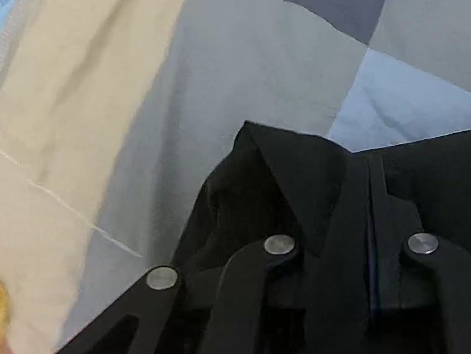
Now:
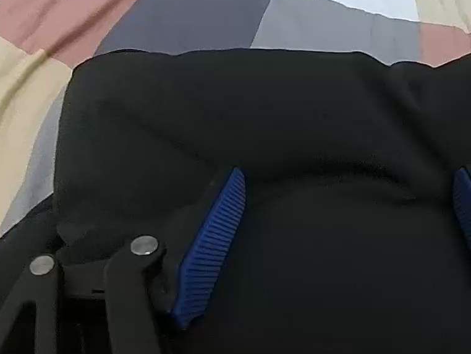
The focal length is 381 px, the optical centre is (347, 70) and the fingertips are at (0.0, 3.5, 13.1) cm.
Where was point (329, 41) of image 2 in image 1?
out of view
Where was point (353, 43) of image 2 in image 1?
out of view
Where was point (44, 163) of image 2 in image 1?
[183, 69]
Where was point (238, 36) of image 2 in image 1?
out of view
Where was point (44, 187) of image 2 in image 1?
[186, 95]
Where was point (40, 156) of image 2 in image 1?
[178, 60]
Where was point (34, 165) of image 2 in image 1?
[170, 70]
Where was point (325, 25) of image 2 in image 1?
out of view
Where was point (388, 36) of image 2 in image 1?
out of view
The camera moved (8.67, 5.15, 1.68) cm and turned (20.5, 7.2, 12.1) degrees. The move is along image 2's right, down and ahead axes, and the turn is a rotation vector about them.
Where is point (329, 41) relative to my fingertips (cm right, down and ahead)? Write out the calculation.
In image 1: out of view, so can't triangulate
Estimated depth ≈ 36.9 cm
Right of the camera = (x − centre x) × depth ÷ focal length = (329 − 347) × 36.9 ÷ 381 = -1.7 cm
Down from the camera = (y − centre y) × depth ÷ focal length = (41 − 70) × 36.9 ÷ 381 = -2.8 cm
From the fingertips = (right, down, depth) − fingertips = (-1.7, -2.8, 36.9) − (0.0, 3.5, 13.1) = (-1.7, -6.3, 23.8) cm
Between the fingers? no
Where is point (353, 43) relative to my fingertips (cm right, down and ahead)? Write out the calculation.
In image 1: out of view, so can't triangulate
Estimated depth ≈ 37.3 cm
Right of the camera = (x − centre x) × depth ÷ focal length = (353 − 347) × 37.3 ÷ 381 = 0.6 cm
Down from the camera = (y − centre y) × depth ÷ focal length = (43 − 70) × 37.3 ÷ 381 = -2.6 cm
From the fingertips = (right, down, depth) − fingertips = (0.6, -2.6, 37.3) − (0.0, 3.5, 13.1) = (0.6, -6.1, 24.2) cm
Between the fingers? no
